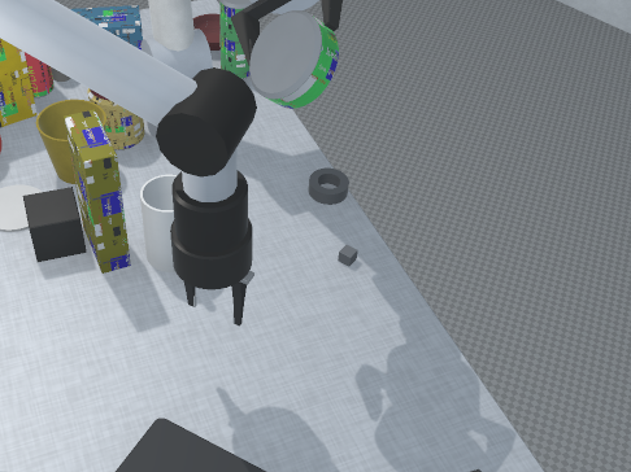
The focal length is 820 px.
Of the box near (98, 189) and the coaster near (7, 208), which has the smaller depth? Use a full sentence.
Out of the box near (98, 189) and the coaster near (7, 208), closest to the camera is the box.
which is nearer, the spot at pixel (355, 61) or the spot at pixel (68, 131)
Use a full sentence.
Of the spot at pixel (355, 61) and the spot at pixel (68, 131), the lower depth value goes to the spot at pixel (68, 131).
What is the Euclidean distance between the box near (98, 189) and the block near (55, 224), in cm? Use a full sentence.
Between the box near (98, 189) and the block near (55, 224), the distance is 10.4 centimeters.
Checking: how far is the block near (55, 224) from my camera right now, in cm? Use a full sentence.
The estimated depth of the block near (55, 224) from the camera is 99.4 centimeters.
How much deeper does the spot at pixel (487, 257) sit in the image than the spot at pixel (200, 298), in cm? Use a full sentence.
The extra depth of the spot at pixel (487, 257) over the spot at pixel (200, 298) is 126.7 centimeters.
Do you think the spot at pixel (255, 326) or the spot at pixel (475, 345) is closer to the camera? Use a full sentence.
Of the spot at pixel (255, 326) and the spot at pixel (475, 345), the lower depth value goes to the spot at pixel (255, 326).
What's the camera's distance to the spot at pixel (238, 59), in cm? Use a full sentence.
Looking through the camera, the spot at pixel (238, 59) is about 130.6 centimeters away.
